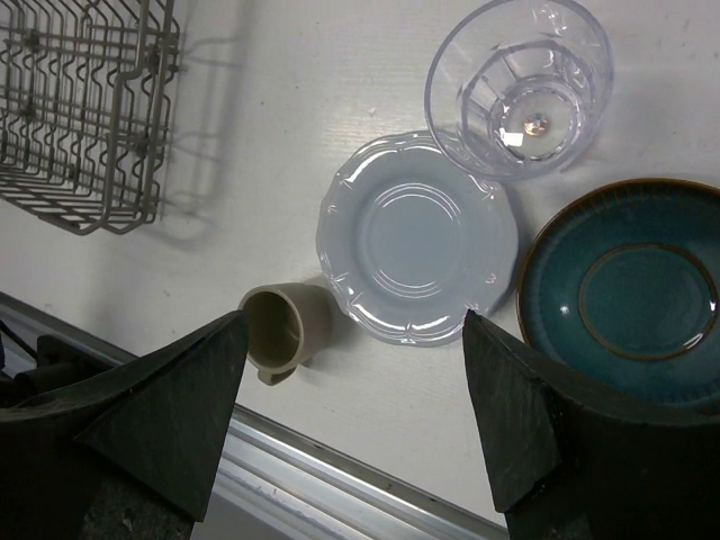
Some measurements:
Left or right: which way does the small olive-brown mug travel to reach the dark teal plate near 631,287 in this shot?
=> right
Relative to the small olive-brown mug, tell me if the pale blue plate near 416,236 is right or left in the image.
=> right
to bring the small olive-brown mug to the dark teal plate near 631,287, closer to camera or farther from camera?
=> closer
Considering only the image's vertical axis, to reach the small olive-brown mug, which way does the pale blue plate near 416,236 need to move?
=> down
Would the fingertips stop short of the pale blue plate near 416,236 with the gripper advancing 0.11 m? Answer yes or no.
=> Yes.
